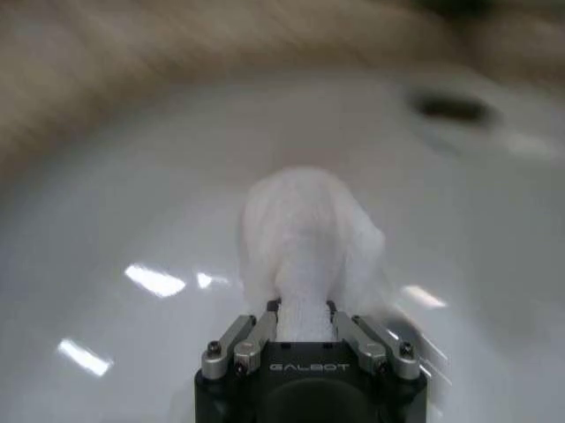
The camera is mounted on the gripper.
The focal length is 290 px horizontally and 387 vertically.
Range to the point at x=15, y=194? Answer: I'd estimate 21.2 centimeters.
